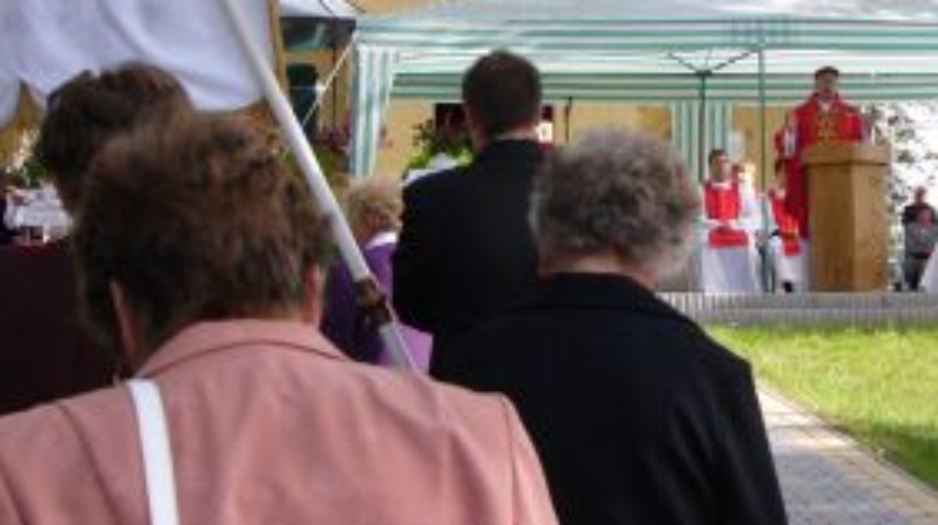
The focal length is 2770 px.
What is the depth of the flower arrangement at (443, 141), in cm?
1343.0
